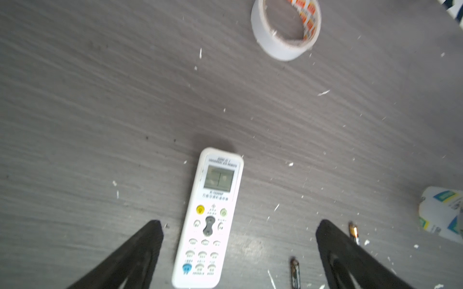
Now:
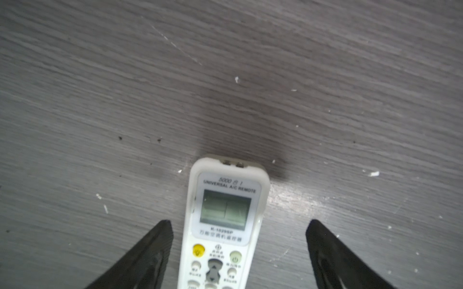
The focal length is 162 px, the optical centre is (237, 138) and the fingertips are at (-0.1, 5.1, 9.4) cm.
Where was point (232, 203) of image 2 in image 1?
[223, 174]
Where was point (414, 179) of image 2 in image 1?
[308, 167]
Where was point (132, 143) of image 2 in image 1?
[154, 142]
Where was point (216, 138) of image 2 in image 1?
[211, 141]
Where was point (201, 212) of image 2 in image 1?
[205, 181]
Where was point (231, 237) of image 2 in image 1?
[222, 198]
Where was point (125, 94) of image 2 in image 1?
[157, 110]
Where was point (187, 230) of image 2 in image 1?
[194, 194]
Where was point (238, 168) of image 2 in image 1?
[228, 152]
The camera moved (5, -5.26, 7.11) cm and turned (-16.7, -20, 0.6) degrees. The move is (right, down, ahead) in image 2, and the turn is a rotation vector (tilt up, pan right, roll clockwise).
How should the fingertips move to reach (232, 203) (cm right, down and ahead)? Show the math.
Same point in image 1: (223, 174)
Lens distortion: small
Without the rotation = (223, 174) rotated by (16.7, 20, -0.6) degrees = (281, 126)
Shift in y = 126 - 203 = -77 px
Pixels from centre = 126 - 138 = -12 px
Depth = (focal length * move down - pixels from centre * move ahead) / shift = (162 * (-5.26) - (-12) * 7.11) / (-77) = (-852.12 - (-85.32)) / (-77) = -766.8 / (-77) = 10.0 cm
Right of the camera ≈ -0.3 cm
Down from the camera ≈ 3.8 cm
From the fingertips = (right, down, depth) - fingertips = (-0.3, 3.8, 10.0) - (-0.1, 5.1, 9.4) = (-0.2, -1.3, 0.6) cm
Between the fingers? maybe
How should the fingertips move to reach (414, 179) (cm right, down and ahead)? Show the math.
Same point in image 1: (308, 167)
Lens distortion: small
Without the rotation = (308, 167) rotated by (16.7, 20, -0.6) degrees = (391, 119)
Shift in y = 119 - 179 = -60 px
Pixels from centre = 119 - 138 = -19 px
Depth = (focal length * move down - pixels from centre * move ahead) / shift = (162 * (-5.26) - (-19) * 7.11) / (-60) = (-852.12 - (-135.09)) / (-60) = -717.03 / (-60) = 12.0 cm
Right of the camera ≈ 13.2 cm
Down from the camera ≈ 2.8 cm
From the fingertips = (right, down, depth) - fingertips = (13.2, 2.8, 12.0) - (-0.1, 5.1, 9.4) = (13.3, -2.3, 2.6) cm
Between the fingers? no
